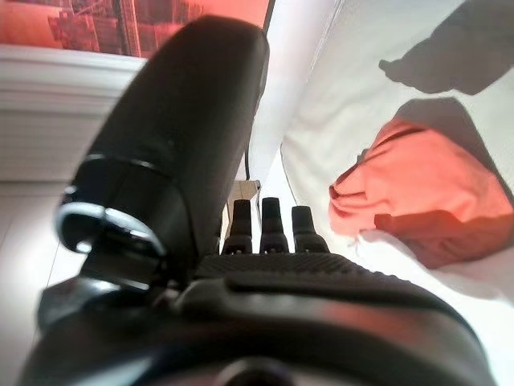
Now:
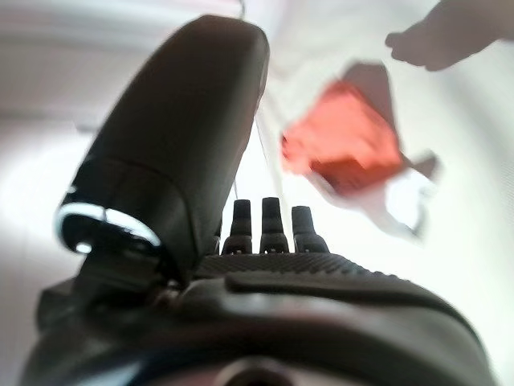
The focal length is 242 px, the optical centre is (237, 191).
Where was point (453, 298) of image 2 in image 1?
out of view
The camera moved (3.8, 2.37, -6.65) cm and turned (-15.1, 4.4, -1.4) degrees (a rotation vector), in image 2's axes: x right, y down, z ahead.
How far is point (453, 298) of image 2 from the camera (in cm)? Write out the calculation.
In image 1: out of view, so can't triangulate
Depth by eye: about 26.4 cm
